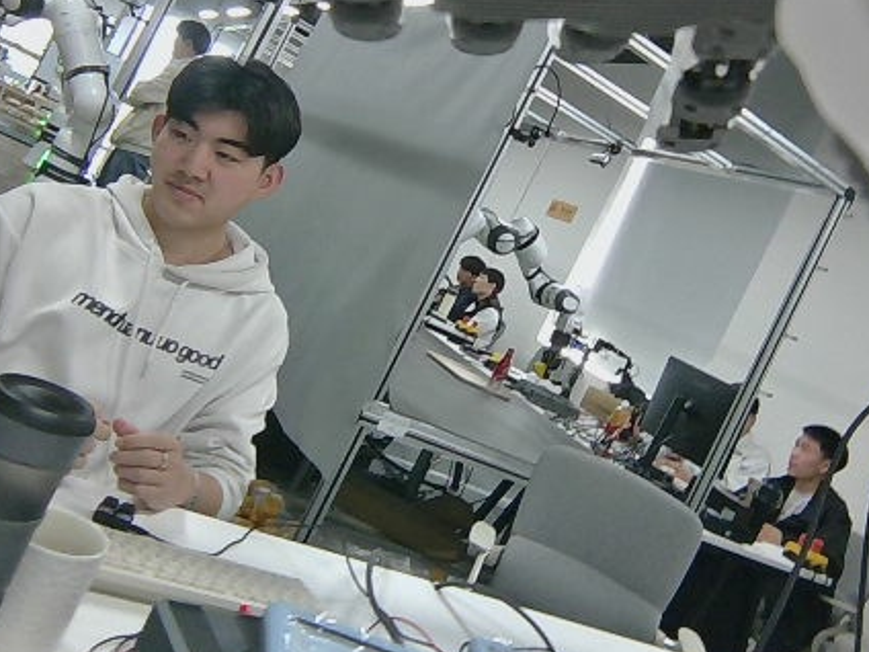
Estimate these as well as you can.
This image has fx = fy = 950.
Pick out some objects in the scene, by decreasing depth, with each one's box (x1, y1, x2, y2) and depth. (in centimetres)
- gray office chair: [488, 447, 701, 642], 230.8 cm
- white keyboard: [92, 529, 318, 613], 93.2 cm

